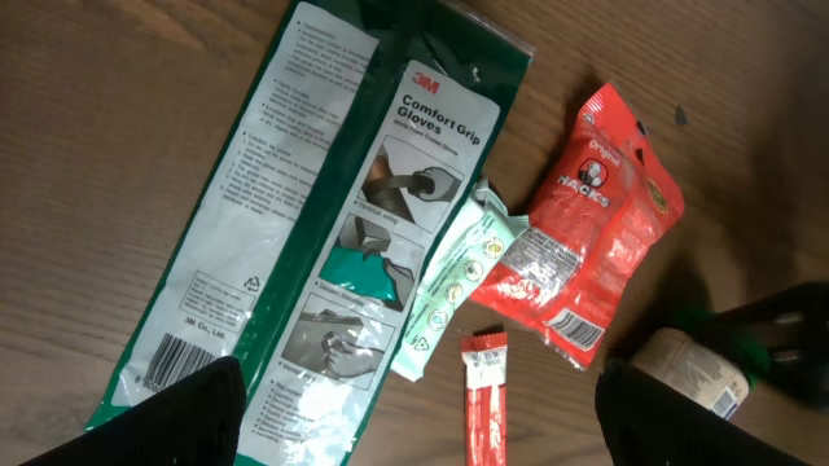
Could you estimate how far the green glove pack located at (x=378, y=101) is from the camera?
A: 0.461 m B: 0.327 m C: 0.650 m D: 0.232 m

D

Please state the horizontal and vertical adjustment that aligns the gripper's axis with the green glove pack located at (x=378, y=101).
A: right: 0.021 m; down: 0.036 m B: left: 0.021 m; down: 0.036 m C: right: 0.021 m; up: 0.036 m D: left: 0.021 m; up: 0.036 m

D

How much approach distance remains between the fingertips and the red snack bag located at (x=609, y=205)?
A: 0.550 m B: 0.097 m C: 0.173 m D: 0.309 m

C

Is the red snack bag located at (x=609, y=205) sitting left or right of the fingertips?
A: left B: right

B

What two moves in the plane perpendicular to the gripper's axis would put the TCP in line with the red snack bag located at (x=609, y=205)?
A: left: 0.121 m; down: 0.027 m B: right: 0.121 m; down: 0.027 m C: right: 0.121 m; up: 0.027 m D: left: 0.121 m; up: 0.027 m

B

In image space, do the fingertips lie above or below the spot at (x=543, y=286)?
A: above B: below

B

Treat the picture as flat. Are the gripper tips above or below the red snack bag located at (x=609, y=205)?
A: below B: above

A

